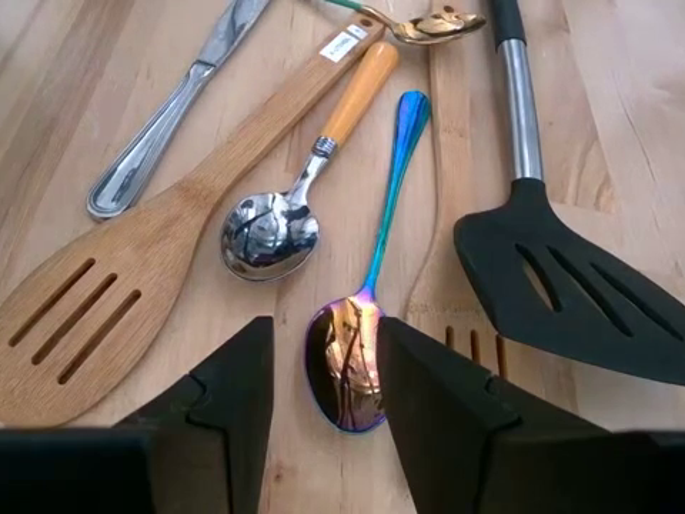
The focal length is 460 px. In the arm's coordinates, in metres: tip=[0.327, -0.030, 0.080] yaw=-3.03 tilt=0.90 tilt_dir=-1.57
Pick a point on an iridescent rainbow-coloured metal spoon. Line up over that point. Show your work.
Iridescent rainbow-coloured metal spoon: at (341, 363)
Spot straight below the gripper: (283, 419)
Gap right in the image ~ 0.020 m
Gap up in the image ~ 0.017 m
Image right, in the arm's axes = (cos(yaw), sin(yaw)) = (cos(-3.03), sin(-3.03)) = (-0.994, -0.111)
Image up, in the arm's axes = (-sin(yaw), cos(yaw)) = (0.111, -0.994)
Move = gap right * image right + gap up * image up = 0.020 * (-0.994, -0.111) + 0.017 * (0.111, -0.994) = (-0.018, -0.019) m
Target = tip + move = (0.327, -0.030) + (-0.018, -0.019) = (0.309, -0.049) m
Length of the move = sqrt((-0.018)**2 + (-0.019)**2) = 0.026 m
Lined up before the move (within 0.02 m)? 0.026 >= 0.02, so no
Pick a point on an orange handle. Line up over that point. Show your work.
Orange handle: at (383, 56)
Spot straight below the gripper: (283, 419)
Gap right in the image ~ 0.057 m
Gap up in the image ~ 0.207 m
Image right, in the arm's axes = (cos(yaw), sin(yaw)) = (cos(-3.03), sin(-3.03)) = (-0.994, -0.111)
Image up, in the arm's axes = (-sin(yaw), cos(yaw)) = (0.111, -0.994)
Move = gap right * image right + gap up * image up = 0.057 * (-0.994, -0.111) + 0.207 * (0.111, -0.994) = (-0.034, -0.212) m
Target = tip + move = (0.327, -0.030) + (-0.034, -0.212) = (0.293, -0.242) m
Length of the move = sqrt((-0.034)**2 + (-0.212)**2) = 0.215 m
Lined up before the move (within 0.02 m)? 0.215 >= 0.02, so no
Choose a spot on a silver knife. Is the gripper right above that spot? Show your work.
Silver knife: at (116, 192)
Spot straight below the gripper: (283, 419)
Gap right in the image ~ -0.079 m
Gap up in the image ~ 0.096 m
Image right, in the arm's axes = (cos(yaw), sin(yaw)) = (cos(-3.03), sin(-3.03)) = (-0.994, -0.111)
Image up, in the arm's axes = (-sin(yaw), cos(yaw)) = (0.111, -0.994)
Move = gap right * image right + gap up * image up = -0.079 * (-0.994, -0.111) + 0.096 * (0.111, -0.994) = (0.089, -0.087) m
Target = tip + move = (0.327, -0.030) + (0.089, -0.087) = (0.416, -0.117) m
Length of the move = sqrt(0.089**2 + (-0.087)**2) = 0.124 m
Lined up (within 0.02 m)? 0.124 >= 0.02, so no
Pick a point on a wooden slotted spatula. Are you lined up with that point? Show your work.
Wooden slotted spatula: at (72, 330)
Spot straight below the gripper: (283, 419)
Gap right in the image ~ -0.082 m
Gap up in the image ~ 0.028 m
Image right, in the arm's axes = (cos(yaw), sin(yaw)) = (cos(-3.03), sin(-3.03)) = (-0.994, -0.111)
Image up, in the arm's axes = (-sin(yaw), cos(yaw)) = (0.111, -0.994)
Move = gap right * image right + gap up * image up = -0.082 * (-0.994, -0.111) + 0.028 * (0.111, -0.994) = (0.085, -0.019) m
Target = tip + move = (0.327, -0.030) + (0.085, -0.019) = (0.412, -0.049) m
Length of the move = sqrt(0.085**2 + (-0.019)**2) = 0.087 m
Lined up (within 0.02 m)? 0.087 >= 0.02, so no
